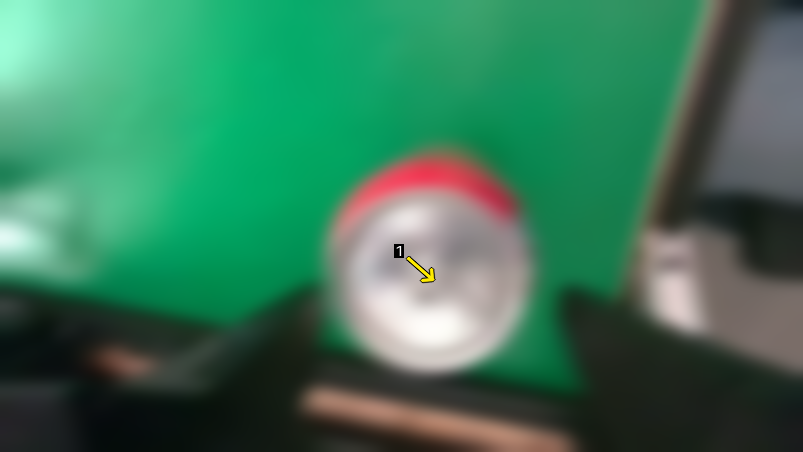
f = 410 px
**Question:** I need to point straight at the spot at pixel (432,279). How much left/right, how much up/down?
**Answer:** Left by 3 mm / up by 4 mm.

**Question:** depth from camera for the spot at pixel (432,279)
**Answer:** 112 mm.

